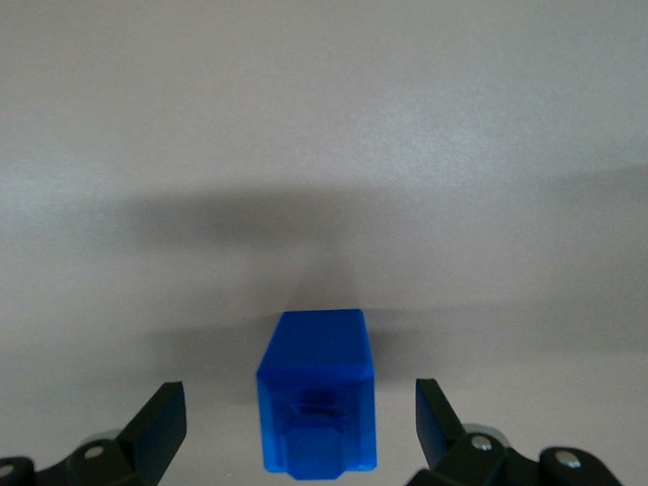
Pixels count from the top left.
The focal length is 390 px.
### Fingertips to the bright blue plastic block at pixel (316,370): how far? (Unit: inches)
0.3in

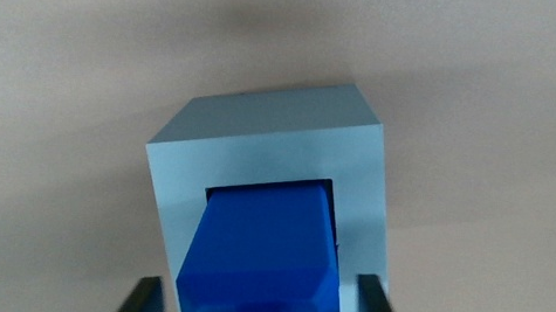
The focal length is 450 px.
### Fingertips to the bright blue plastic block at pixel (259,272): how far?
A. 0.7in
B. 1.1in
B.

